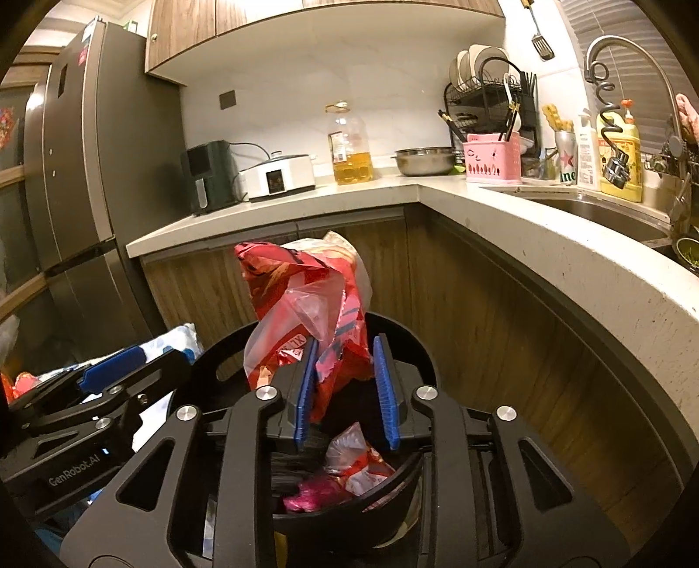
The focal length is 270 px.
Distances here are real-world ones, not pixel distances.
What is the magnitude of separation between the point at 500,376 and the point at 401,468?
1.051 ft

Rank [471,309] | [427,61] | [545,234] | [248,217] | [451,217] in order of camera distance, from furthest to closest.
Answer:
[427,61], [248,217], [471,309], [451,217], [545,234]

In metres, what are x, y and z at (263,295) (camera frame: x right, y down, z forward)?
(-0.042, 0.009, 0.132)

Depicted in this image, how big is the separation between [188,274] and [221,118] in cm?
82.7

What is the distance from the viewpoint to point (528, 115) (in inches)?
26.21

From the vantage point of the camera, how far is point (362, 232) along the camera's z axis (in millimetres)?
715

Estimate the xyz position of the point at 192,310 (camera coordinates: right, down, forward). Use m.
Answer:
(-0.537, 0.112, 0.815)

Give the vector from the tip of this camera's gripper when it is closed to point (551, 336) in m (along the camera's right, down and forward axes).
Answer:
(0.221, 0.026, 0.089)

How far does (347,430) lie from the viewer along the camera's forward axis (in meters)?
0.314

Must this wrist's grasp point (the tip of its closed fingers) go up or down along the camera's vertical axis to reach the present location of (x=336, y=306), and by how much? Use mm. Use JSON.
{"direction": "up", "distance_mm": 24}

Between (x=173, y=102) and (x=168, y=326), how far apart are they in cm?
107.5

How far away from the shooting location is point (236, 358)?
27.7 centimetres

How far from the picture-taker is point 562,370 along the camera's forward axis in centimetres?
19.6

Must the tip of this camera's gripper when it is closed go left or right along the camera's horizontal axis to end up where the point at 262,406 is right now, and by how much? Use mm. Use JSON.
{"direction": "left", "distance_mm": 26}

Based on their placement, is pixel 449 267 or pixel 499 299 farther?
pixel 449 267

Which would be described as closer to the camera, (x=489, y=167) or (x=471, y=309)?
(x=471, y=309)

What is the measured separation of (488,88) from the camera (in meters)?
0.675

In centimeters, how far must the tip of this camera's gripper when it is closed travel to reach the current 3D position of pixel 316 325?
2.5

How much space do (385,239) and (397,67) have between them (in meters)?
0.928

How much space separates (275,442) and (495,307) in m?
0.388

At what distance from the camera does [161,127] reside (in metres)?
0.845

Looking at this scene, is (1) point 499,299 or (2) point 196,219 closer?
(1) point 499,299

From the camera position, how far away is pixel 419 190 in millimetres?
628

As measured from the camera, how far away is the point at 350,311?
118mm

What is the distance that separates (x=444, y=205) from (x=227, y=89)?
48.18 inches

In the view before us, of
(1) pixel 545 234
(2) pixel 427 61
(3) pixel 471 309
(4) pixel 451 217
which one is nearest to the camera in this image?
(1) pixel 545 234

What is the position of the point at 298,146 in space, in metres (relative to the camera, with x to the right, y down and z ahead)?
(-0.221, -0.605, 1.104)
